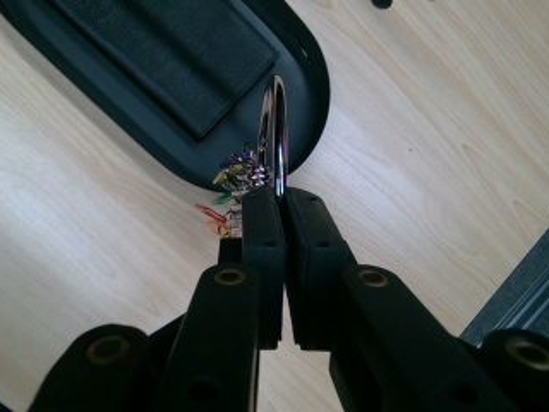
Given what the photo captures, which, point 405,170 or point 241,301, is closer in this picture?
point 241,301

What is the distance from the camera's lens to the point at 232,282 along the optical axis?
7.3cm

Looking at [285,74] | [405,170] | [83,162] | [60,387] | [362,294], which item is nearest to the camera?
[60,387]

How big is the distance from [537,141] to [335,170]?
7.97 inches

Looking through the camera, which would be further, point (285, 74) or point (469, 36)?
point (469, 36)

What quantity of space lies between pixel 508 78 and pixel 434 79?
0.245 feet

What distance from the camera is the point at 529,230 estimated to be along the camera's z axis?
1.224 feet

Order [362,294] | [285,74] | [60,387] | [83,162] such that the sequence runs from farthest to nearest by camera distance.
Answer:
1. [285,74]
2. [83,162]
3. [362,294]
4. [60,387]

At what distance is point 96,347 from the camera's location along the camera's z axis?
5.6 centimetres

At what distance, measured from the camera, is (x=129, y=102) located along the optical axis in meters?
0.288

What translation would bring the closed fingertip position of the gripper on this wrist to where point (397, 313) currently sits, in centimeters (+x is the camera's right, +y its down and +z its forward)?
(2.0, 1.0, -4.8)

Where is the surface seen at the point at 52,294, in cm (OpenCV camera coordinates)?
(-17.8, 7.1, 28.4)

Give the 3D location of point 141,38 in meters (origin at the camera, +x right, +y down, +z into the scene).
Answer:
(-0.101, -0.127, 0.274)

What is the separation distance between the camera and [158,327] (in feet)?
0.994

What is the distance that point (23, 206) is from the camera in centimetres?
27.7

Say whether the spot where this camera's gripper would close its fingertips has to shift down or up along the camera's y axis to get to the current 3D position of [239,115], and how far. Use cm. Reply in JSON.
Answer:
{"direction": "up", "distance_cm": 8.3}

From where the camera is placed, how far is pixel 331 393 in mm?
338

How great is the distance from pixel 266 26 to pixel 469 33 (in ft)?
0.615

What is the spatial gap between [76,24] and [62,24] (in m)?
0.019

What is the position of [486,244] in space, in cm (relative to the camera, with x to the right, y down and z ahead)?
(19.8, 3.6, 36.3)

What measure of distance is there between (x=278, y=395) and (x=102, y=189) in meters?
0.232

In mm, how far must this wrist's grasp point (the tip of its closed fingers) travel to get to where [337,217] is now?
225

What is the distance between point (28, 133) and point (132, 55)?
0.102 meters

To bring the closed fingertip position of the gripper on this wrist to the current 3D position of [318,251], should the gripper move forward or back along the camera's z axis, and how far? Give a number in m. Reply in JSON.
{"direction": "back", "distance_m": 0.031}

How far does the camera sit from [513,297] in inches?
46.09

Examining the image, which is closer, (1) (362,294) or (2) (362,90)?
(1) (362,294)

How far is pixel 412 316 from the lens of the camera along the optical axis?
0.064 m
